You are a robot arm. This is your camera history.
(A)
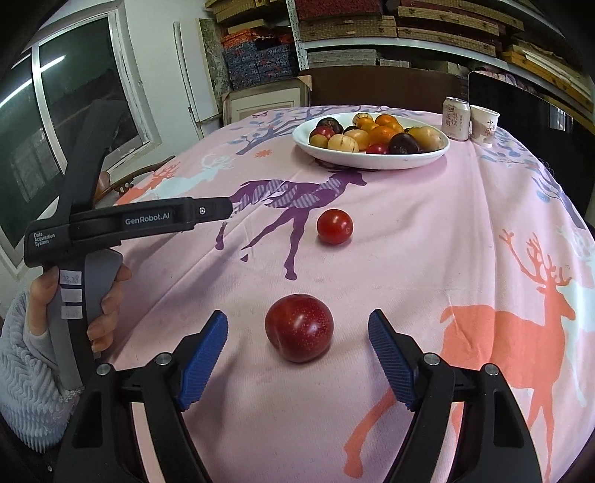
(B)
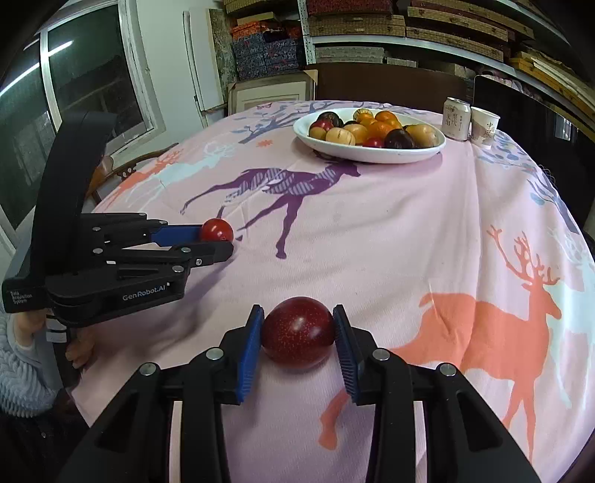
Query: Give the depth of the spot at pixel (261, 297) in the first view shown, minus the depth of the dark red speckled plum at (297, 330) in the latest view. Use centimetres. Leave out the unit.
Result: 6.8
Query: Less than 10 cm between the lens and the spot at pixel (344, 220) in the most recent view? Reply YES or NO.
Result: NO.
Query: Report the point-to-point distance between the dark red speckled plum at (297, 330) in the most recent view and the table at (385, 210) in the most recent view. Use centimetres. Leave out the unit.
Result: 16.4
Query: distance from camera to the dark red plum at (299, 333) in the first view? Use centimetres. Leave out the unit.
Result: 11.0
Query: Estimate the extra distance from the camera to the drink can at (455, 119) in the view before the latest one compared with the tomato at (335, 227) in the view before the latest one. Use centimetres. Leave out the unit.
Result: 14.1
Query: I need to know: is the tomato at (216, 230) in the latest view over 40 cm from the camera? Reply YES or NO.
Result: NO.
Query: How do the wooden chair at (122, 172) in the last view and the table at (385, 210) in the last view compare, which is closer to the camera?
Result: table
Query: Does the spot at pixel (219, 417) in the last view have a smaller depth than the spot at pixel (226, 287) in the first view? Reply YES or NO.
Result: YES.
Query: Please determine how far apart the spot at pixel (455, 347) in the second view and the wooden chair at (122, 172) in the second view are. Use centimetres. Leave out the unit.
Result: 132.5
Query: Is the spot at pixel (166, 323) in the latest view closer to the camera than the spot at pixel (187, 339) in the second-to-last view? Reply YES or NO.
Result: NO.
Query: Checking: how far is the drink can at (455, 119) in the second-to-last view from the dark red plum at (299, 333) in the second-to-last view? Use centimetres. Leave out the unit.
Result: 49.4
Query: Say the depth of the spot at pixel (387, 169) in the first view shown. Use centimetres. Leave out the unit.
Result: 27.3
